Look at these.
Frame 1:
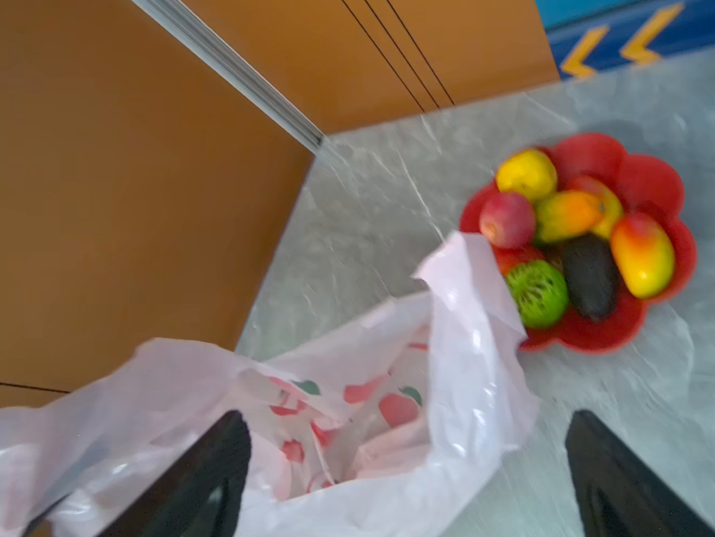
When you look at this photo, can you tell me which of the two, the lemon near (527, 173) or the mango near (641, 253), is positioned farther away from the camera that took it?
the lemon
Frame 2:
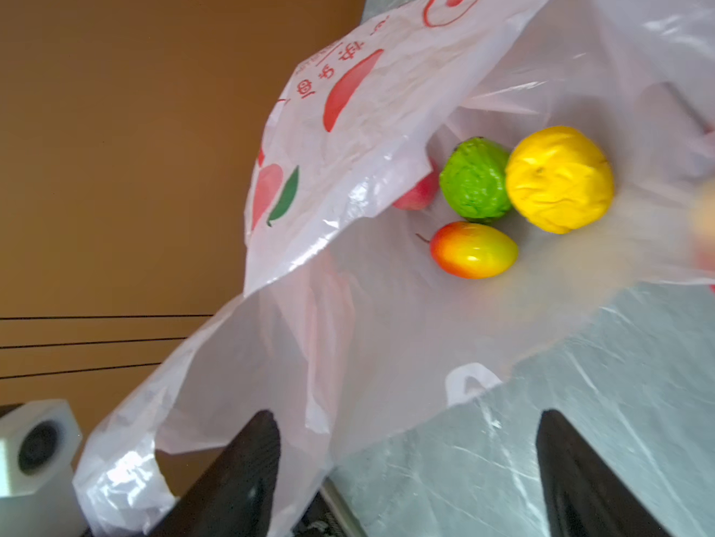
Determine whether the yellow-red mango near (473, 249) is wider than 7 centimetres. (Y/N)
N
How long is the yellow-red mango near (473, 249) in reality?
approximately 7.6 centimetres
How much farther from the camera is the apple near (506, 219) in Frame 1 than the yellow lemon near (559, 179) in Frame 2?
14.2 centimetres
